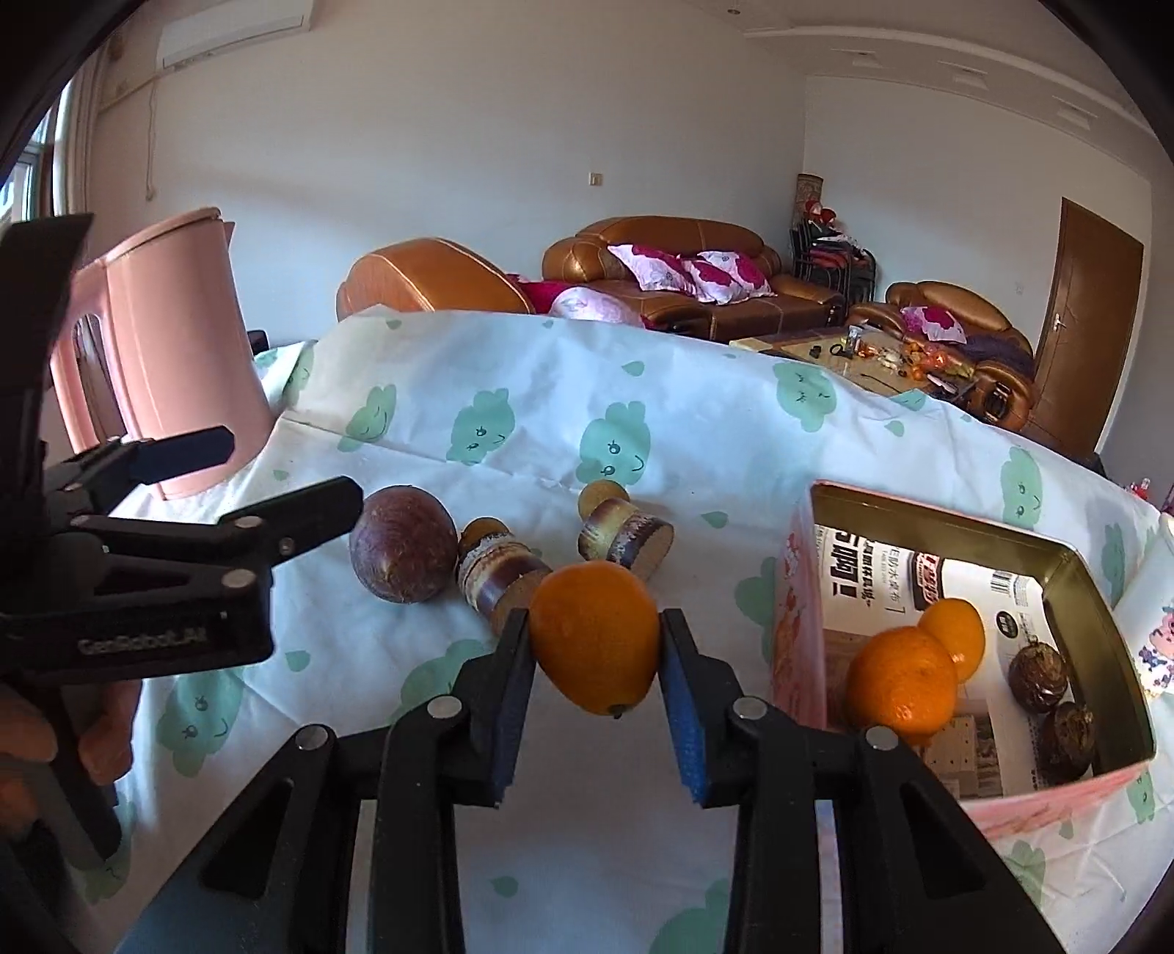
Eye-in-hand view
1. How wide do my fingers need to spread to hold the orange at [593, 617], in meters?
Roughly 0.030 meters.
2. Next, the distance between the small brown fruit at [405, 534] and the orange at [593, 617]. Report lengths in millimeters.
Estimated: 101 millimeters.
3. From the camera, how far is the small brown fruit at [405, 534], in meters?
It's roughly 0.168 meters from the lens.
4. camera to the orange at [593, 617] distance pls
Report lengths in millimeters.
101 millimeters or so.
